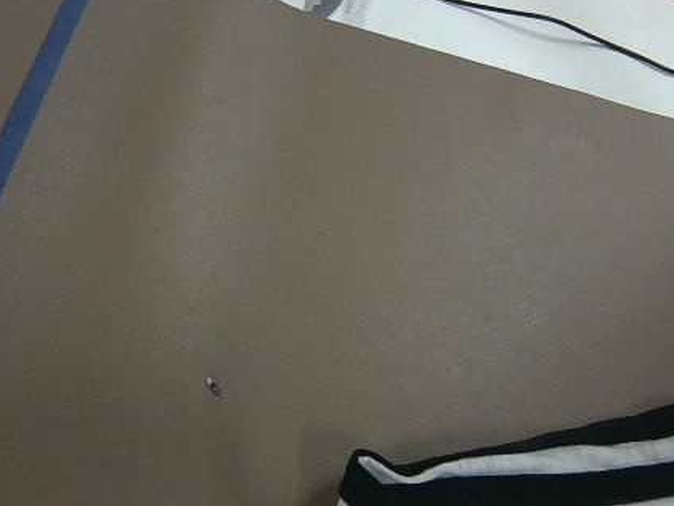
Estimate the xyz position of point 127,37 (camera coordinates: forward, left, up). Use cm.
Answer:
(30.8, 8.8, 9.1)

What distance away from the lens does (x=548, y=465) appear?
263 mm

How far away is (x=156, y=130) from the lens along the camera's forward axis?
0.949ft

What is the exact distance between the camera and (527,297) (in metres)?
0.30

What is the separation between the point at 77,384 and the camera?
0.23m

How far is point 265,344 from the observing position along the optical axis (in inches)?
10.21

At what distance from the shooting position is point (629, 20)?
0.59 m

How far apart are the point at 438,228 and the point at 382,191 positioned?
27mm

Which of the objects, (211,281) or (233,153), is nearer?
(211,281)

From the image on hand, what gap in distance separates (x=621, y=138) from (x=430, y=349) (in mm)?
157

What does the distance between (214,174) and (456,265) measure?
0.10 meters

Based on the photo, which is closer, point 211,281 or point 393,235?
point 211,281

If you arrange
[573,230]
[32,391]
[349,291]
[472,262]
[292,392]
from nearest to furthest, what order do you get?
[32,391] < [292,392] < [349,291] < [472,262] < [573,230]

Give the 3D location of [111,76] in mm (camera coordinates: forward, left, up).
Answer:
(296, 91, 71)

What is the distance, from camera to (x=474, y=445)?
263 mm

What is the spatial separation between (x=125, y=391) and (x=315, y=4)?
0.34m

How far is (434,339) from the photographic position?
10.97 inches

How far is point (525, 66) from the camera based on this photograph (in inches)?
20.79

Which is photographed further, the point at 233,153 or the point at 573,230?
the point at 573,230

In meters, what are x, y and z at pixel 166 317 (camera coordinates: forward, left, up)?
(0.254, 0.058, -0.022)

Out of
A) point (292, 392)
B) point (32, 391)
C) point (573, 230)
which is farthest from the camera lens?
point (573, 230)

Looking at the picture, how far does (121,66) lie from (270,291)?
0.12 m

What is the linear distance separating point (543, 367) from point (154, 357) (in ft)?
0.47
